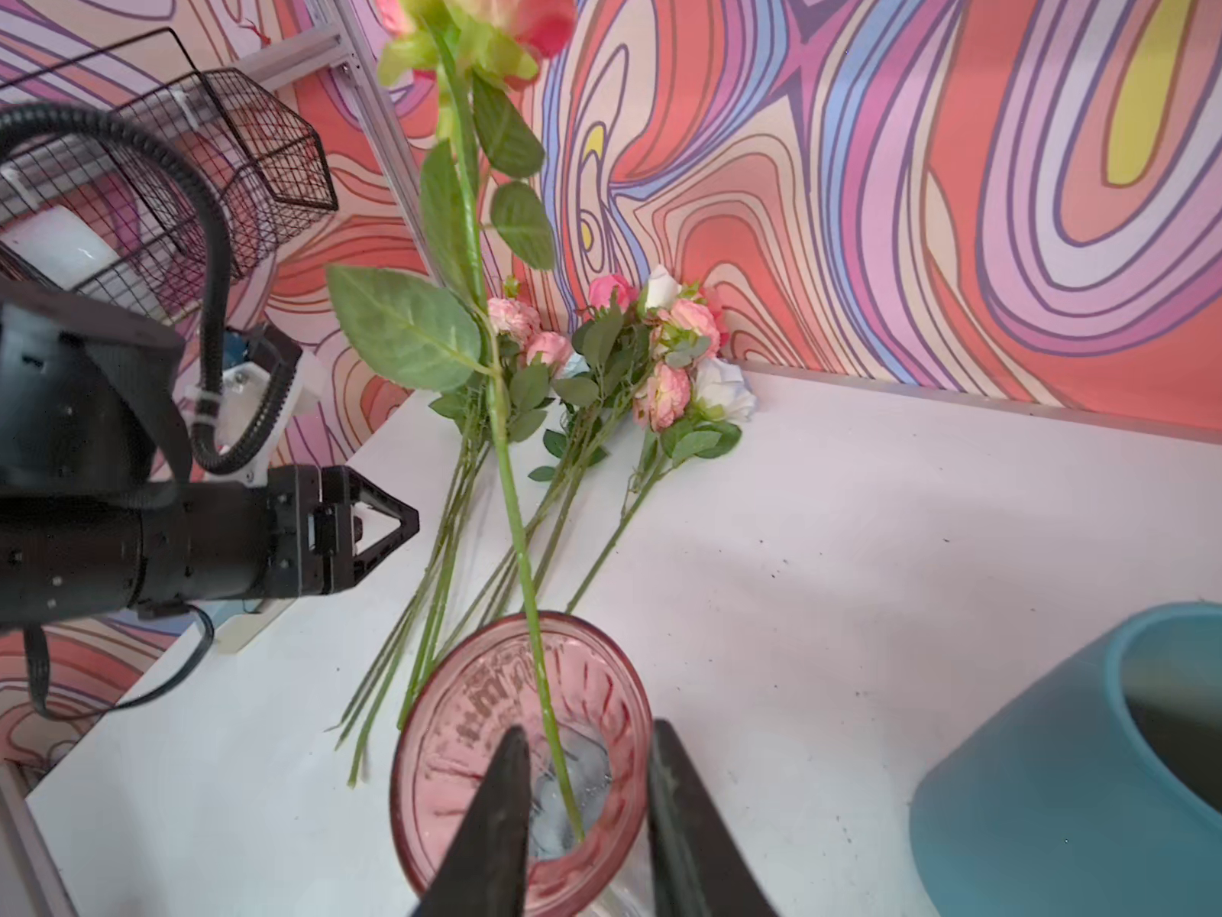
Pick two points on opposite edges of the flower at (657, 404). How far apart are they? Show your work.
True span: about 6.7 cm
Edge pixels: (643, 425), (682, 369)
Span in pixels = sqrt((682 - 643)^2 + (425 - 369)^2) = 68 px
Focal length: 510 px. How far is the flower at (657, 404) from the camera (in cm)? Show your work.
Depth = focal length * true span / span in pixels = 510 * 6.7 / 68 = 50.2 cm
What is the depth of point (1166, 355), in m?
0.43
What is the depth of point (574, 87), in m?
0.55
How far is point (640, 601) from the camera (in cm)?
45.1
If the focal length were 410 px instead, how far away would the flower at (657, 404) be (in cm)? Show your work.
Depth = focal length * true span / span in pixels = 410 * 6.7 / 68 = 40.4 cm
